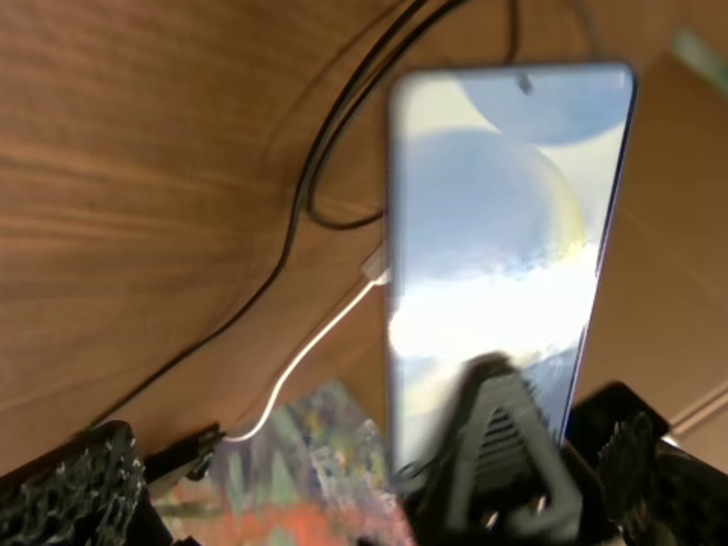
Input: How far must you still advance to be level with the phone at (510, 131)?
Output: Along the tool axis, the phone at (510, 131) sits beyond the tool tip by 6.5 centimetres.
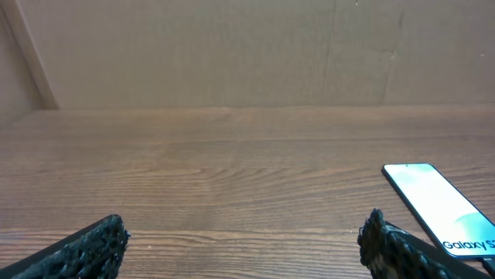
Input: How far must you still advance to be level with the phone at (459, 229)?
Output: Along the tool axis, the phone at (459, 229) sits beyond the tool tip by 13.7 centimetres.
